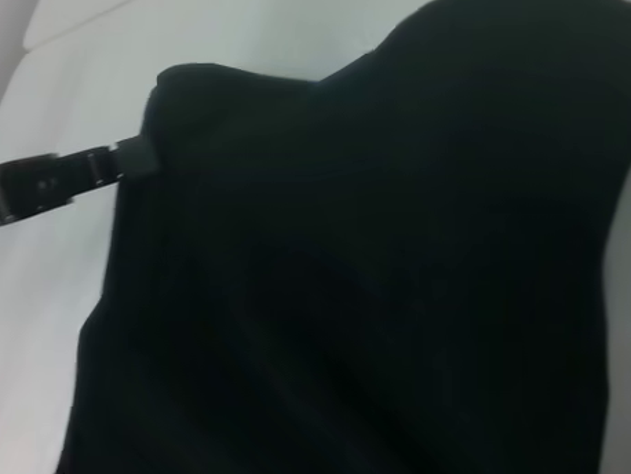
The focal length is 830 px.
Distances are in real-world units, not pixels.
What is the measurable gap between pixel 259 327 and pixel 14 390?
10.41 inches

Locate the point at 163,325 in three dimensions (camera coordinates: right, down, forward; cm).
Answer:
(-6.6, 3.9, 36.5)

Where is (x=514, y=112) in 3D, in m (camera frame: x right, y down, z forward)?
(0.068, -0.043, 0.284)

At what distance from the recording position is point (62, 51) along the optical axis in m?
0.728

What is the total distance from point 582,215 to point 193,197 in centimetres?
18.5

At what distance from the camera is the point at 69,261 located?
54.5cm

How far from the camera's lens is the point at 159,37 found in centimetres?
58.3

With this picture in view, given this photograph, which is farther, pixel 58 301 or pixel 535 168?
pixel 58 301

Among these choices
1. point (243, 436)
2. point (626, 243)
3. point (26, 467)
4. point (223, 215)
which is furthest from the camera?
point (26, 467)

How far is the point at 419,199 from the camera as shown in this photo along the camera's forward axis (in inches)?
11.68

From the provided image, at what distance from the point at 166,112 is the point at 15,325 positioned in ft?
0.751

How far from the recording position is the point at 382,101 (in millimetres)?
322

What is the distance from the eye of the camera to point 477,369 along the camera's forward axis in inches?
10.27

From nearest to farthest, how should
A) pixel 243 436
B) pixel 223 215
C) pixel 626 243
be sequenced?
pixel 626 243, pixel 243 436, pixel 223 215

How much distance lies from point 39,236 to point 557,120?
42.8 cm

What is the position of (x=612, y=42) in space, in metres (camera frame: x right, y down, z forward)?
(0.097, -0.064, 0.274)

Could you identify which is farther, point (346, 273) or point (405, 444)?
point (346, 273)

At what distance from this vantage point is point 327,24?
0.427 m

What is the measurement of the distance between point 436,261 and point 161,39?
360 mm

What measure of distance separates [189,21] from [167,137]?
16.8 centimetres

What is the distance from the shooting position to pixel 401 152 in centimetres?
30.6

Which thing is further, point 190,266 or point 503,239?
point 190,266

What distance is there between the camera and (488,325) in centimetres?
26.5
